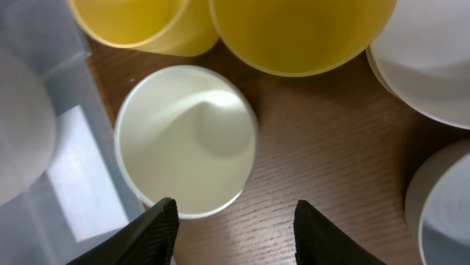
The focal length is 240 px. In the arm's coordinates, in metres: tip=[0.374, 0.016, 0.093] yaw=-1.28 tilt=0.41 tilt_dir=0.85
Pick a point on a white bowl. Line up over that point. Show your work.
White bowl: at (186, 140)
Spot straight below the gripper: (244, 195)
Gap right in the image ~ -0.057 m
Gap up in the image ~ 0.020 m
Image right, in the arm's axes = (cos(yaw), sin(yaw)) = (cos(-1.28), sin(-1.28)) = (0.287, -0.958)
Image up, in the arm's axes = (-sin(yaw), cos(yaw)) = (0.958, 0.287)
Move = gap right * image right + gap up * image up = -0.057 * (0.287, -0.958) + 0.020 * (0.958, 0.287) = (0.003, 0.060) m
New position = tip + move = (0.374, 0.016) + (0.003, 0.060) = (0.377, 0.076) m
Length of the move = sqrt(0.003**2 + 0.060**2) = 0.060 m
Lined up before moving (within 0.02 m)? 0.060 >= 0.02, so no
